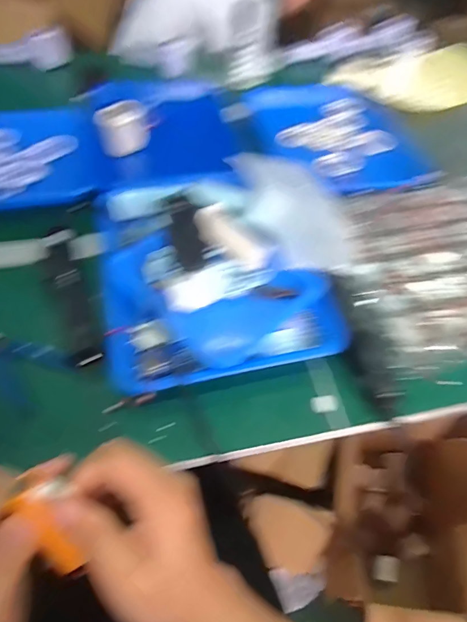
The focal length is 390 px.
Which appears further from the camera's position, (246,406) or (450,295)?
(450,295)

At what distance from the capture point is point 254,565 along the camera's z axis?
19.00 inches

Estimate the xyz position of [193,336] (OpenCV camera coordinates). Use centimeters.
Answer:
(-4.6, 3.0, 44.4)

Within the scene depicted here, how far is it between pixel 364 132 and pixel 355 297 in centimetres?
42.7

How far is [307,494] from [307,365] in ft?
1.266

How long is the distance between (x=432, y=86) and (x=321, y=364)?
79.8cm

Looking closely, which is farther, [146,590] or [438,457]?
[438,457]

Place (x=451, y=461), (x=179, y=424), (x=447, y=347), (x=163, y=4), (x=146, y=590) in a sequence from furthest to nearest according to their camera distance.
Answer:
(x=163, y=4)
(x=451, y=461)
(x=447, y=347)
(x=179, y=424)
(x=146, y=590)

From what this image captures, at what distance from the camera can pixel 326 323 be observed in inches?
17.52

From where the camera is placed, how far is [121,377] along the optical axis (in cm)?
40.6

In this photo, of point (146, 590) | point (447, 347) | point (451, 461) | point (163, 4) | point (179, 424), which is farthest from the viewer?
point (163, 4)

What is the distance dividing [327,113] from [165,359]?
639 mm

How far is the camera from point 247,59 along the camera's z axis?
2.804ft

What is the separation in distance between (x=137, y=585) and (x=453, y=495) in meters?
1.022

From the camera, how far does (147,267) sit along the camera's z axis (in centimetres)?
49.7

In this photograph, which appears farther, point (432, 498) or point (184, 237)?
point (432, 498)

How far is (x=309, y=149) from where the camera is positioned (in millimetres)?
707

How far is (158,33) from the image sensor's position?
1094mm

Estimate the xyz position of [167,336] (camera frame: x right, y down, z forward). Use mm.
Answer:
(-76, 30, 440)

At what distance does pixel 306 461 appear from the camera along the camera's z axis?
70.0cm

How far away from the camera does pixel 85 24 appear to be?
4.750ft

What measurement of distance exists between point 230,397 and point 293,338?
0.098 m

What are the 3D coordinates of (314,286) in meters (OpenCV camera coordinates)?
(0.097, -0.028, 0.463)
